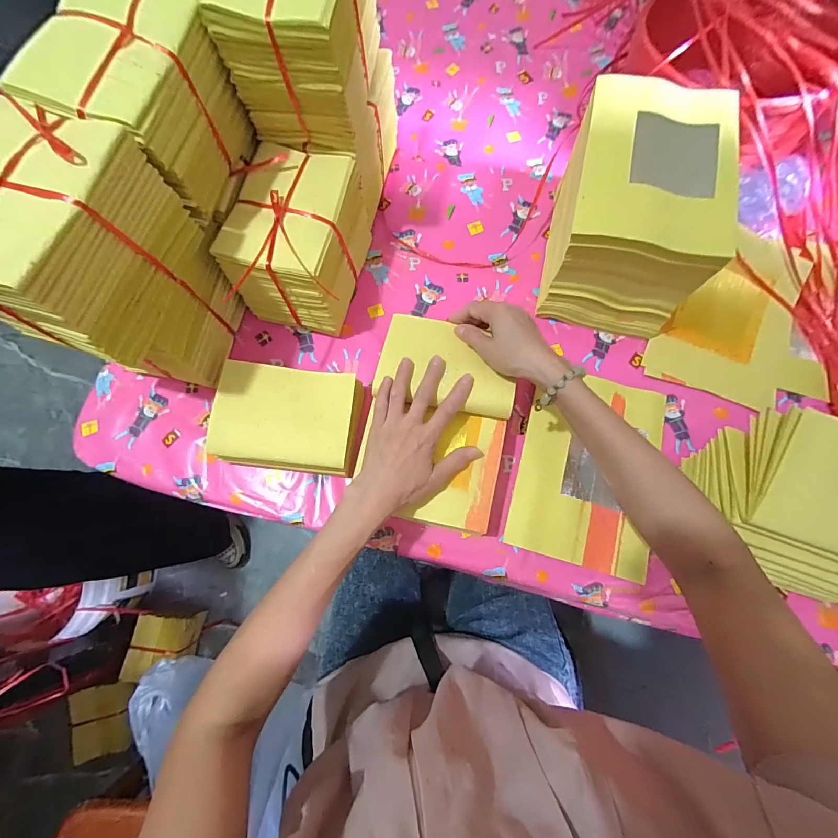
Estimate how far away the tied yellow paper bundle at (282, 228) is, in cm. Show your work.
Opposite edges: (326, 154), (270, 322)
Actual size ≈ 22.5 cm
Apparent size = √((326 - 270)² + (322 - 154)²) = 177 px
Focal length ≈ 390 px
Depth = focal length × actual size / apparent size = 390 × 22.5 / 177 = 49.6 cm
